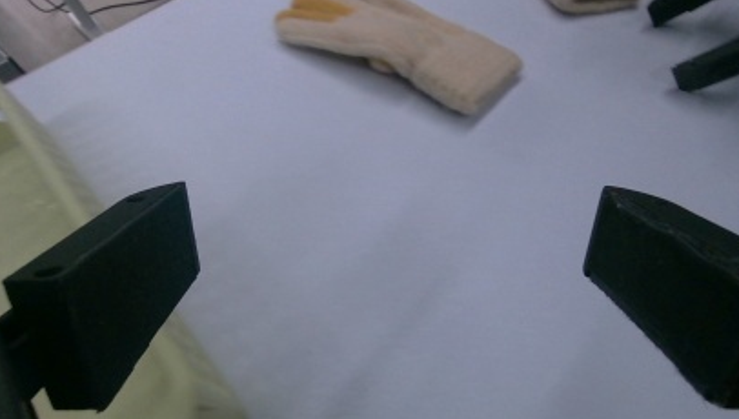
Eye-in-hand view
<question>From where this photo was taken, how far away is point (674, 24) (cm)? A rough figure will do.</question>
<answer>I'd estimate 32 cm.</answer>
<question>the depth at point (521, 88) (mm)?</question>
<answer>It's 286 mm away.</answer>
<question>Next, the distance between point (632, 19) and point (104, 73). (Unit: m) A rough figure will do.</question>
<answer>Straight line: 0.44 m.</answer>
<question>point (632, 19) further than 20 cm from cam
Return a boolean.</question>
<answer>True</answer>
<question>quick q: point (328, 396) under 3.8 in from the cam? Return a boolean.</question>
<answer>False</answer>
